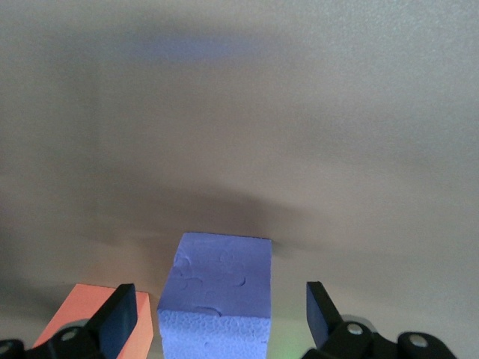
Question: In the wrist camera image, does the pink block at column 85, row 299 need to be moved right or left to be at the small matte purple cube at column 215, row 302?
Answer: Right

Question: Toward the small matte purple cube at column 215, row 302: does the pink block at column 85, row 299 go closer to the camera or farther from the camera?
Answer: Closer

